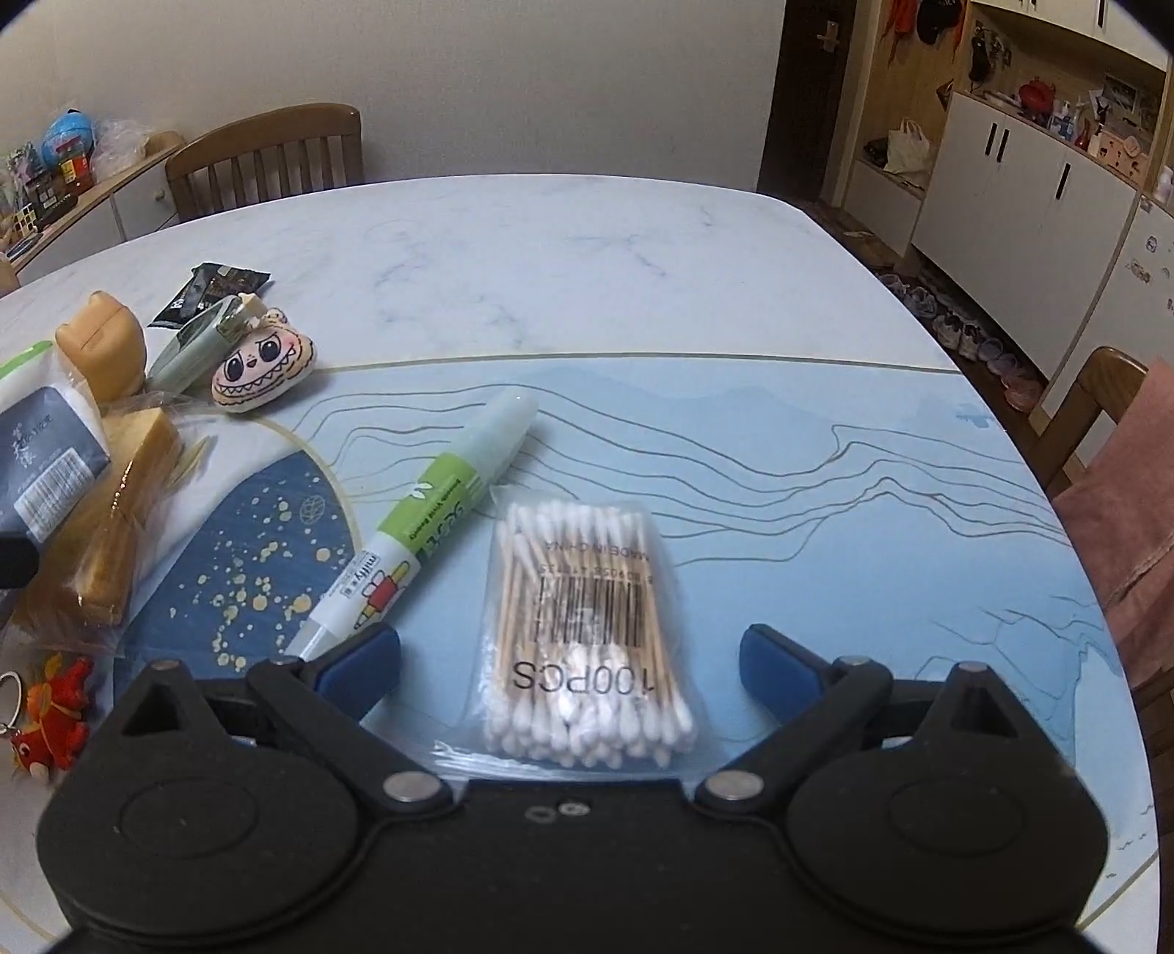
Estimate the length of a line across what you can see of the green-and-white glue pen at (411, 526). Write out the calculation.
Physical span: about 1.8 cm
Endpoints: (392, 510), (436, 547)
Apparent span = sqrt((436 - 392)^2 + (547 - 510)^2) = 57 px
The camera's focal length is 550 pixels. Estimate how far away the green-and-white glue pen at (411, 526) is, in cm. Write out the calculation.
Depth = focal length * physical span / apparent span = 550 * 1.8 / 57 = 17.4 cm
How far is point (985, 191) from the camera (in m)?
1.39
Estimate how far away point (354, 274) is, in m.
0.30
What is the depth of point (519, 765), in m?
0.13
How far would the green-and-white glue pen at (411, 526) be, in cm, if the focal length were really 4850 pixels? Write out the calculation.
Depth = focal length * physical span / apparent span = 4850 * 1.8 / 57 = 153.2 cm
